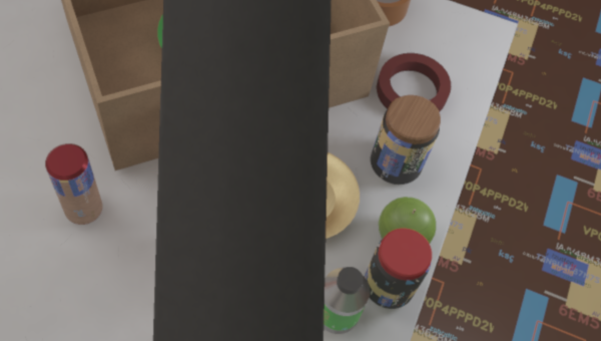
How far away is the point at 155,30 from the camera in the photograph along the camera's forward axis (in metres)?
1.19

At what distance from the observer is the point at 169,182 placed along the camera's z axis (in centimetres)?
21.4

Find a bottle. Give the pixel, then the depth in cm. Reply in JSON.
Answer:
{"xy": [344, 299], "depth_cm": 89.6}

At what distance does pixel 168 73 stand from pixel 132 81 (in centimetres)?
95.5

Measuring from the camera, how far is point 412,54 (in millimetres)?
1184

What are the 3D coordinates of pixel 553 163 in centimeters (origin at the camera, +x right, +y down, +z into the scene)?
(63.6, -1.6, 194.2)

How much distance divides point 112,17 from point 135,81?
5.28 inches

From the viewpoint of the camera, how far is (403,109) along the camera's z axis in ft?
3.30

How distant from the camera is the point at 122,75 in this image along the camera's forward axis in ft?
3.75

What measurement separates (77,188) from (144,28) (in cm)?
36.2

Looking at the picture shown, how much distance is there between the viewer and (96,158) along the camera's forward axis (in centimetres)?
107.2

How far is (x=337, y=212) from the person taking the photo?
105.5cm

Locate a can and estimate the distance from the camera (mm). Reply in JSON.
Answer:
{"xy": [74, 183], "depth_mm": 917}

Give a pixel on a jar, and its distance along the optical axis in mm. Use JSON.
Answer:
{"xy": [405, 139], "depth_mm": 993}

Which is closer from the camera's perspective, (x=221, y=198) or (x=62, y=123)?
(x=221, y=198)

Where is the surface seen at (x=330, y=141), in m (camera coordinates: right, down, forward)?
(0.043, -0.042, 1.121)

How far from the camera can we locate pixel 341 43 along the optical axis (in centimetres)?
101.6

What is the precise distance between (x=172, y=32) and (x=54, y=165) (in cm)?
74.4
